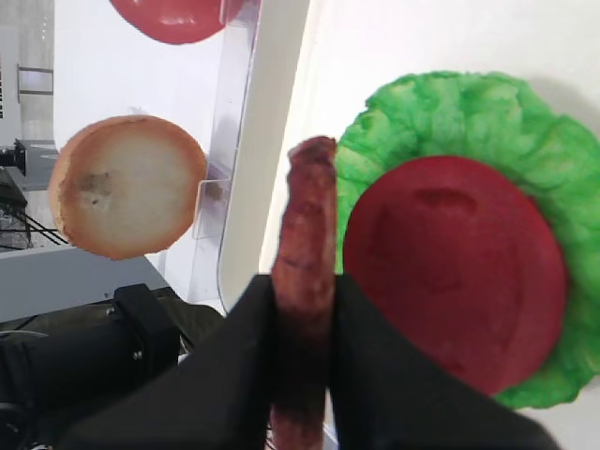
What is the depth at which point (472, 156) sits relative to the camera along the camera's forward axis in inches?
6.00

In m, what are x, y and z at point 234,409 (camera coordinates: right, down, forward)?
(-0.009, 0.026, 0.061)

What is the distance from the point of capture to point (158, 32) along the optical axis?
25.0 centimetres

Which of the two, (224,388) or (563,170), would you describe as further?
(563,170)

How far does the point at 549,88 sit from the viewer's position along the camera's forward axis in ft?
0.498

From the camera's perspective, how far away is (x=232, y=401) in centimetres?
6.4

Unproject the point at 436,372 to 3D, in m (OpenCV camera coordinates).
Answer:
(0.022, 0.026, 0.074)

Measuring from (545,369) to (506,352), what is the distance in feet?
0.038

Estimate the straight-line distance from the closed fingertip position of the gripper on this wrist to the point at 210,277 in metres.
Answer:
0.189

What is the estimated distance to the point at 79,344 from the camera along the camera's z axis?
411 millimetres

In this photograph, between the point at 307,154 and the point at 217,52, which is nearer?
the point at 307,154

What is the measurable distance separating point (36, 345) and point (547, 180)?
0.418 meters

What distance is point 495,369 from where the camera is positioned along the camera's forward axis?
0.462ft

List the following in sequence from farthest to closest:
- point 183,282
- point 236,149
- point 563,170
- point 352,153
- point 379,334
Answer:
point 183,282
point 236,149
point 352,153
point 563,170
point 379,334

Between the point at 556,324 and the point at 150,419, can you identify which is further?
the point at 556,324

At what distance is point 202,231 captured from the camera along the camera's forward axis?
0.291m

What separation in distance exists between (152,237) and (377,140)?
0.187 meters

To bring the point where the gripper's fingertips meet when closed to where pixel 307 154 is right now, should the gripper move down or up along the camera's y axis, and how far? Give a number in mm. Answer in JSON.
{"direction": "up", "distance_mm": 40}

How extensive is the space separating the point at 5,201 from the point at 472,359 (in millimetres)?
1279

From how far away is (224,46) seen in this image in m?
0.255

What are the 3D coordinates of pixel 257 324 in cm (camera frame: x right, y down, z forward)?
(-0.9, 2.3, 9.1)

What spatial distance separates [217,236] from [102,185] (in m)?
0.075

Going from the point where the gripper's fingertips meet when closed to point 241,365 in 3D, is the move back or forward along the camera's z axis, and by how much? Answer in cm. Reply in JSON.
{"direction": "back", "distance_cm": 4.7}

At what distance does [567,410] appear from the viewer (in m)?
0.155

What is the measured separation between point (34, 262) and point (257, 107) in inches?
35.00

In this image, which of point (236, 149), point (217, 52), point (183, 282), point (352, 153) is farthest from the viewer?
point (183, 282)

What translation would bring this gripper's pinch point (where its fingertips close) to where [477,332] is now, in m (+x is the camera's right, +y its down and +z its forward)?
(0.055, 0.013, 0.022)
